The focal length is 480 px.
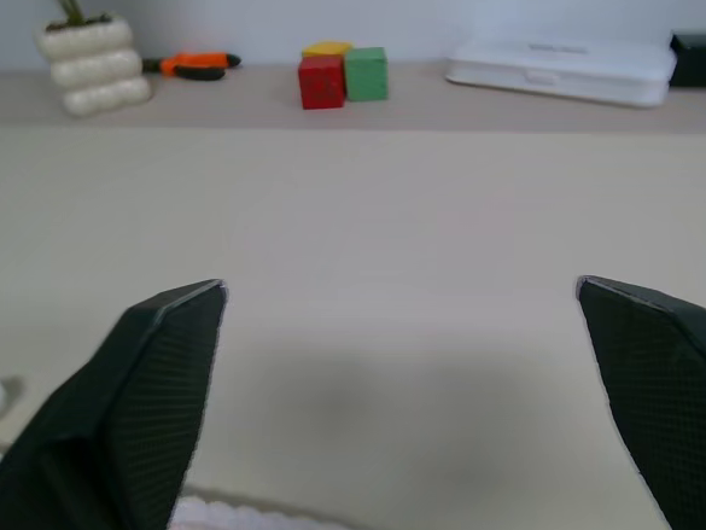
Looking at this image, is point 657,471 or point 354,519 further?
point 354,519

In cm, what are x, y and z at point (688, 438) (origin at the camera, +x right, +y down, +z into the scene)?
(4.7, 2.4, 6.6)

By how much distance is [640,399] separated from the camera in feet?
0.256

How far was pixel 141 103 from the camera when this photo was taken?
0.522 m

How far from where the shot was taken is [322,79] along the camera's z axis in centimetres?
44.5

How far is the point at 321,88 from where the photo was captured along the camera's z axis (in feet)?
1.479

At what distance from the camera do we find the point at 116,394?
0.059m

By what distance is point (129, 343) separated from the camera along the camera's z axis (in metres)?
0.066

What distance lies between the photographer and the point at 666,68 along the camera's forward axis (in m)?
0.410

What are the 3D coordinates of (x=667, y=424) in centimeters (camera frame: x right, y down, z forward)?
(4.7, 2.4, 7.1)

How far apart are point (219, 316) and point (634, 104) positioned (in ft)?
1.470

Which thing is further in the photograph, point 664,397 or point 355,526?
point 355,526

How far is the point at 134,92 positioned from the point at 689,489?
22.53 inches

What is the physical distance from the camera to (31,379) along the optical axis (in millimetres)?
210

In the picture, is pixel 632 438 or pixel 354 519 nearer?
pixel 632 438

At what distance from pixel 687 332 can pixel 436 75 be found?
19.54 inches

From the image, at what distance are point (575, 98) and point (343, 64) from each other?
0.217 metres

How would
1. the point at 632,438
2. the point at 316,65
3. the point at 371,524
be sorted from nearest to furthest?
the point at 632,438 → the point at 371,524 → the point at 316,65

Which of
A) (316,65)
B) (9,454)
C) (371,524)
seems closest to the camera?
(9,454)

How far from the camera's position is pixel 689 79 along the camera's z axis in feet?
1.433

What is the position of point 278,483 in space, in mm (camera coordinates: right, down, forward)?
(-26, 75, 163)

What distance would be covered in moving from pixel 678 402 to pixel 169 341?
0.075m

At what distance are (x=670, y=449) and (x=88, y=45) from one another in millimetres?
564
